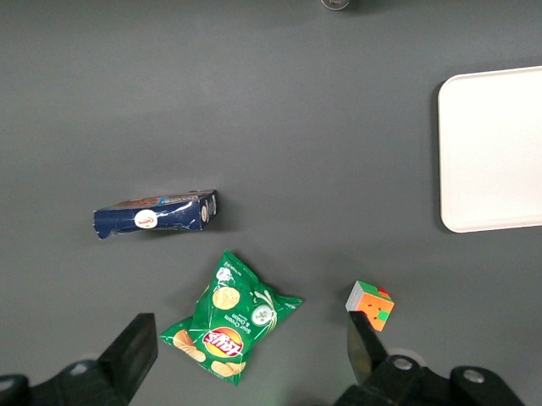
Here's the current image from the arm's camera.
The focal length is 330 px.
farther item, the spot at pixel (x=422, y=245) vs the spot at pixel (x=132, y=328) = The spot at pixel (x=422, y=245)
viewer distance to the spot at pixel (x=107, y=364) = 11.2 cm
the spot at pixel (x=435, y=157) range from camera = 50.7 cm
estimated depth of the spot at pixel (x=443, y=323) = 56.8 cm
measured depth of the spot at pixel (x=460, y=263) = 54.7 cm
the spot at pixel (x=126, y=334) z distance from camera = 12.7 cm
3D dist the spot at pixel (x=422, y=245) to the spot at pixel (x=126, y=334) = 50.9 cm
